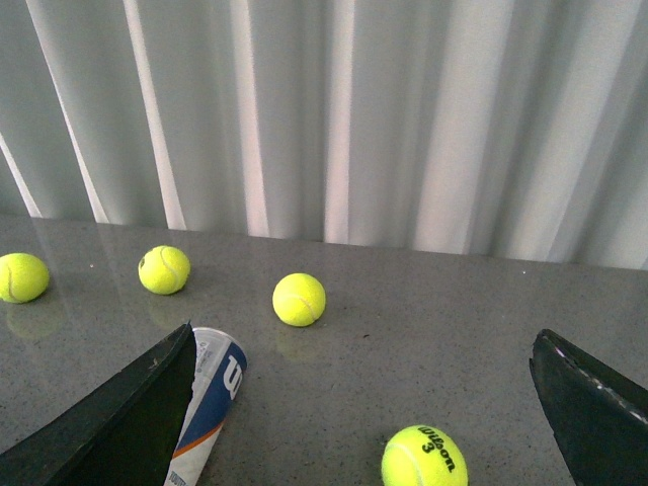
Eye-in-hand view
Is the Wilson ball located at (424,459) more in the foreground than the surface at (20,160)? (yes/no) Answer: Yes.
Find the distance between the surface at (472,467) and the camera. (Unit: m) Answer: About 0.362 meters.
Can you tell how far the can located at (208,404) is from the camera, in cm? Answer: About 33.8 centimeters.
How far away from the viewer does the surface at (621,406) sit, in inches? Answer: About 2.9 inches.
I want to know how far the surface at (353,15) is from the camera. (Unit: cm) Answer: About 51.5 centimeters.
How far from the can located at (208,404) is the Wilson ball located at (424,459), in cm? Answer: About 17.9 centimeters.
